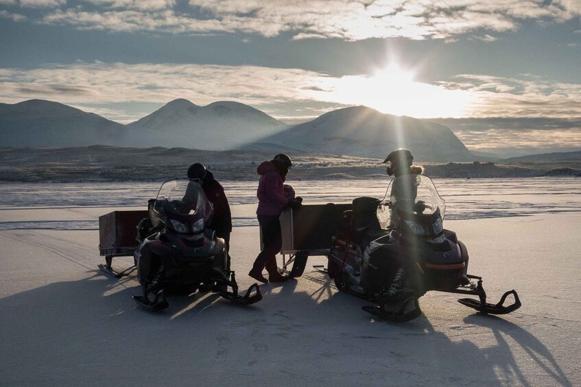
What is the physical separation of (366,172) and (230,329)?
61480mm

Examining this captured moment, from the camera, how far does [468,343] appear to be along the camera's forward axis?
5.45 m

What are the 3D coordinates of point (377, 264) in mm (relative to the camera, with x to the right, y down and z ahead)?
(950, 771, 6520)

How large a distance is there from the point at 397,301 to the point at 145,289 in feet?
9.42

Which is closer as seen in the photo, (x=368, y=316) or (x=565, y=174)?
(x=368, y=316)

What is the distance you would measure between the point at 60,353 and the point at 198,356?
1.22m

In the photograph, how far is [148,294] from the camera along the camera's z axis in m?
7.03

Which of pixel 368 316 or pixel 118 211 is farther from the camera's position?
pixel 118 211

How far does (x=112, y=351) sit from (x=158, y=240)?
75.1 inches

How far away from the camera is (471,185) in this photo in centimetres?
4097

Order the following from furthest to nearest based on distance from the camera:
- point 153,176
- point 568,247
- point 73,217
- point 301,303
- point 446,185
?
point 153,176
point 446,185
point 73,217
point 568,247
point 301,303

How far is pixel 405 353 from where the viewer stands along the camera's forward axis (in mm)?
5137

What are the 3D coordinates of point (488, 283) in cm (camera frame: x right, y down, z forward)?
(269, 122, 812)

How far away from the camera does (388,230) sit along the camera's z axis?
7.03 meters

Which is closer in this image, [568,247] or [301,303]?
[301,303]

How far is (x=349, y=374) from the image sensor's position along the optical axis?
181 inches

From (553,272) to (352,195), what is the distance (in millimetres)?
20630

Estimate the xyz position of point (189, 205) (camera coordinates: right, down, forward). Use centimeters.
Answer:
(-120, 15, 714)

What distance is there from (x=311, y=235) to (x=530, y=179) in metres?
49.6

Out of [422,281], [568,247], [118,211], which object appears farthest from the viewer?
[568,247]

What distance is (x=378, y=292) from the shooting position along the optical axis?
6617 millimetres

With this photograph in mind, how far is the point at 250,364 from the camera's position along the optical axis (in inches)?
191

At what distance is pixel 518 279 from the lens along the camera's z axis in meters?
8.39
